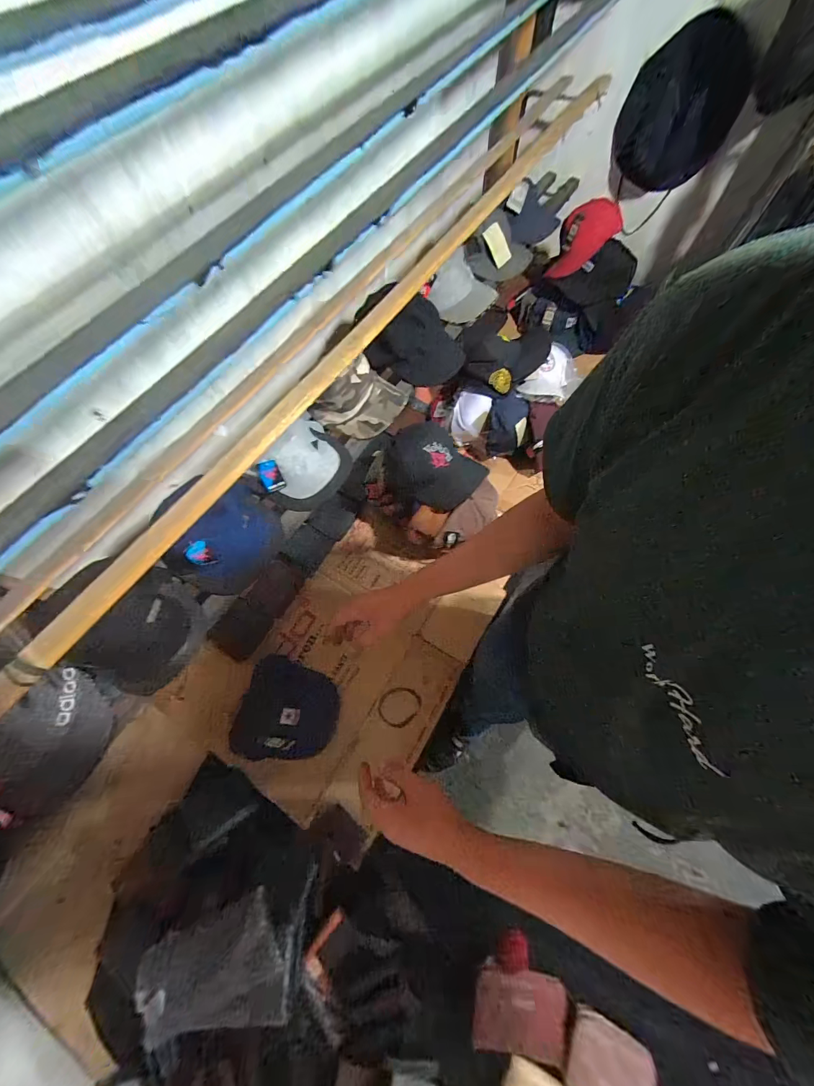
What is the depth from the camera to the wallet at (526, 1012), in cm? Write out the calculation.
Edge pixels: (534, 971), (534, 1063)
Real size parallel to the image plane ≈ 14.9 cm
Size in pixels = 1063 - 971 = 92 px
Focal length ≈ 370 px
Distance = focal length · real size / size in pixels = 370 · 14.9 / 92 = 59.9 cm
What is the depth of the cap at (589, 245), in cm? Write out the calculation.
Edge pixels: (589, 200), (589, 304)
Real size parallel to the image plane ≈ 29.0 cm
Size in pixels = 304 - 200 = 104 px
Distance = focal length · real size / size in pixels = 370 · 29.0 / 104 = 103.2 cm
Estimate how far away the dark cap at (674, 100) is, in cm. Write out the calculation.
Edge pixels: (734, 12), (636, 191)
Real size parallel to the image plane ≈ 55.2 cm
Size in pixels = √((734 - 636)² + (191 - 12)²) = 204 px
Distance = focal length · real size / size in pixels = 370 · 55.2 / 204 = 100.1 cm
